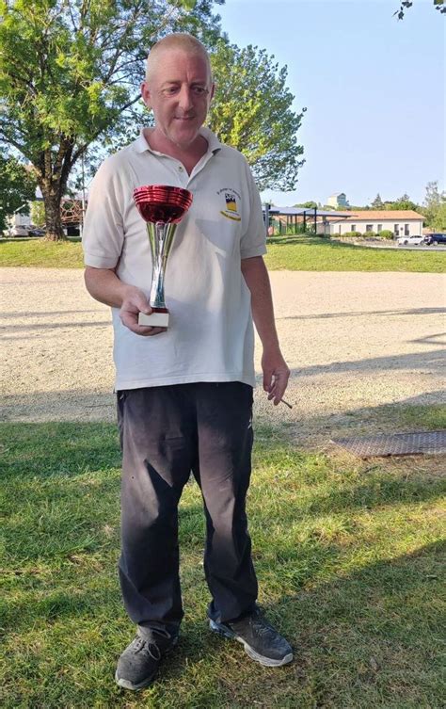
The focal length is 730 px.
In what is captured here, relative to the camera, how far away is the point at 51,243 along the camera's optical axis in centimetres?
3006

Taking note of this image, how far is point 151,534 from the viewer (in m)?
2.50

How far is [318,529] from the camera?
3.74 meters

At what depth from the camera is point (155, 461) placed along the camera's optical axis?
2.44 metres

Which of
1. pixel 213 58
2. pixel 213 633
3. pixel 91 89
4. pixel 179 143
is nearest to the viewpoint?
pixel 179 143

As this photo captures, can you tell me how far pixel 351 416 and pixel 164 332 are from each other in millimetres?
4091

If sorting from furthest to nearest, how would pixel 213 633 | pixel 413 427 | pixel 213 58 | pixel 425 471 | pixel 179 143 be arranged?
pixel 213 58 → pixel 413 427 → pixel 425 471 → pixel 213 633 → pixel 179 143

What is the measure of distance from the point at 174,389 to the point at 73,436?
335 cm

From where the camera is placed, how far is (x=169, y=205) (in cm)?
220

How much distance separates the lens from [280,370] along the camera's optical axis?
2842 millimetres

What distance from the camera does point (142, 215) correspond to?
7.44 feet

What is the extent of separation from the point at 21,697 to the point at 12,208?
46.0 meters

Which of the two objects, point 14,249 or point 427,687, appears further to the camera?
point 14,249

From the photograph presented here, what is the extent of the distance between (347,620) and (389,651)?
0.79ft

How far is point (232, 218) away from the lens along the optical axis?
8.00 ft

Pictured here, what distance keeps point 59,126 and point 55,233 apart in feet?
22.3

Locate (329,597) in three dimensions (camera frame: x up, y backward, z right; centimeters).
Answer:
(-103, -307, 45)

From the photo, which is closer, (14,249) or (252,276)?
(252,276)

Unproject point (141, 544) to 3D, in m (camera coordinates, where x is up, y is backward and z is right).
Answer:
(-0.66, -2.50, -0.28)

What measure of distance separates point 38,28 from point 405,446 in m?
26.0

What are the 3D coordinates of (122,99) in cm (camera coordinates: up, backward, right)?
(926, -2639, -364)

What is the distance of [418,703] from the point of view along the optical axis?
2402 mm

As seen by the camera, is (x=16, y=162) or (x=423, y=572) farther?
(x=16, y=162)
